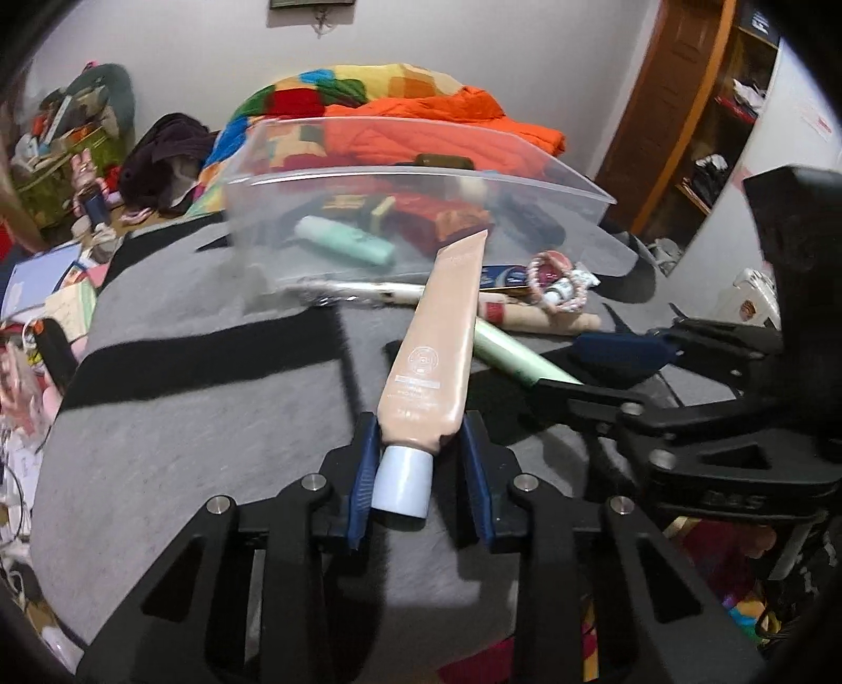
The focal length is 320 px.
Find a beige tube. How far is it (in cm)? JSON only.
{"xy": [442, 342], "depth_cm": 13.7}
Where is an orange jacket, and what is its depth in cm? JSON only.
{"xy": [437, 113], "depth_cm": 54.5}
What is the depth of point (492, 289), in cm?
19.5
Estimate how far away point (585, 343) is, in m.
0.17
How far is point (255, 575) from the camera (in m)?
0.08
